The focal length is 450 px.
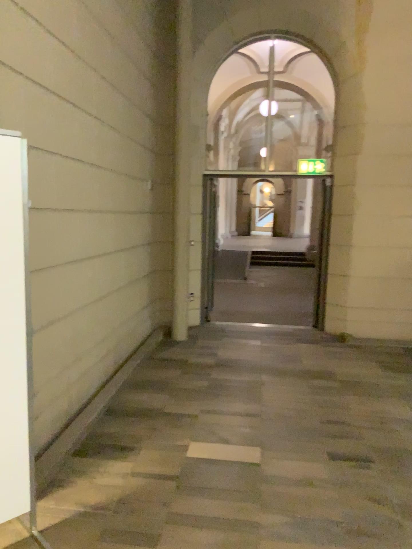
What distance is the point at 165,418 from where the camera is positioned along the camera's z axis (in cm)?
355

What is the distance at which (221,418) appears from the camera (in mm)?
3574

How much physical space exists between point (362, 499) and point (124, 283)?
300 centimetres

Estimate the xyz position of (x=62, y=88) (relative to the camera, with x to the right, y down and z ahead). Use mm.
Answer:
(-964, -1219, 3064)

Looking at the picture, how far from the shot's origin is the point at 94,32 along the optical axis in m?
3.60

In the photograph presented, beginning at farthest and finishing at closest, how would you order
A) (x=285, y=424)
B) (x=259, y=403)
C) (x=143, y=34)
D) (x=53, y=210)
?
1. (x=143, y=34)
2. (x=259, y=403)
3. (x=285, y=424)
4. (x=53, y=210)

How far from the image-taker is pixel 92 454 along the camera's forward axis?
2975 millimetres

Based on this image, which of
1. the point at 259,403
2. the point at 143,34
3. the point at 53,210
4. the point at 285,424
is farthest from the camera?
the point at 143,34

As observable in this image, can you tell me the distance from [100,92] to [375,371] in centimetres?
376

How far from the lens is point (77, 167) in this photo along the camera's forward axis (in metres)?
3.39

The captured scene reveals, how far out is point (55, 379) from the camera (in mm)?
3184

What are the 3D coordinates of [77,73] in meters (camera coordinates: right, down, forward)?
(-0.93, -1.42, 3.29)

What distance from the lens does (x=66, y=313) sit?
10.9ft

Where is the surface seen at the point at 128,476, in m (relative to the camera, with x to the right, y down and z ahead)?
(-0.46, 1.26, 2.76)

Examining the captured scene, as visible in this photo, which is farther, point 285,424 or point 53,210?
point 285,424

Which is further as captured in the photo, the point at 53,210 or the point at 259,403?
the point at 259,403

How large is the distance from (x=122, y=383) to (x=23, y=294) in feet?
7.46

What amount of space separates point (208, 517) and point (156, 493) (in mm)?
350

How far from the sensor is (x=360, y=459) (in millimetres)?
3014

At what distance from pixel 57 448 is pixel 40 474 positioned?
0.81 feet

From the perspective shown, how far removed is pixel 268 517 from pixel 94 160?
112 inches

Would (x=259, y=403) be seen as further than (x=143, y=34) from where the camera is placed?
No

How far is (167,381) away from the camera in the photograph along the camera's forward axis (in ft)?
14.1
